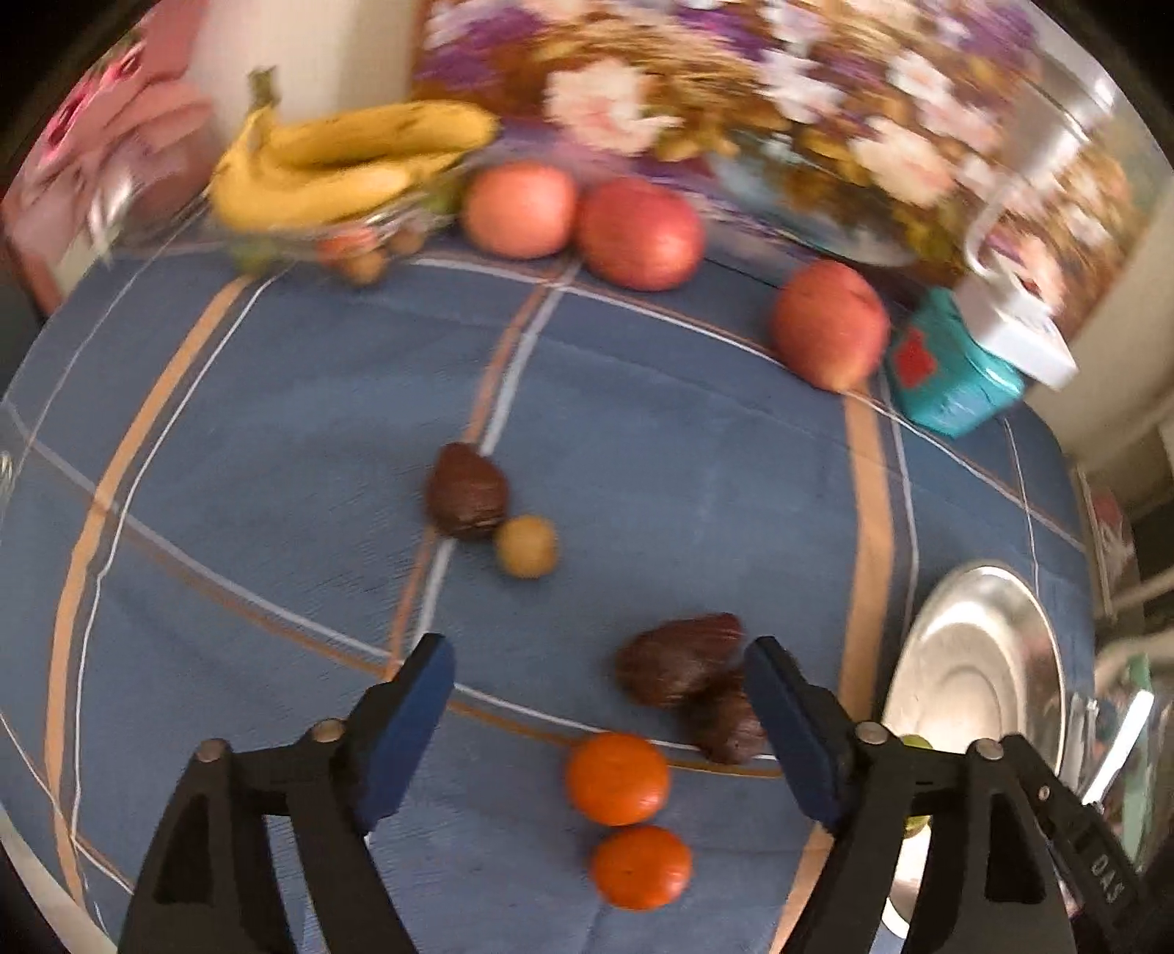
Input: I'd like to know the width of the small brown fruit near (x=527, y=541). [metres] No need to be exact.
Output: about 0.02 m
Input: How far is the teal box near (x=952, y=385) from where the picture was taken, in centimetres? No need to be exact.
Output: about 22 cm
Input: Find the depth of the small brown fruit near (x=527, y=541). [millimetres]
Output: about 166 mm
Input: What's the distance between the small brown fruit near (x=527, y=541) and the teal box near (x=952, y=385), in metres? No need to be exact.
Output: about 0.29 m
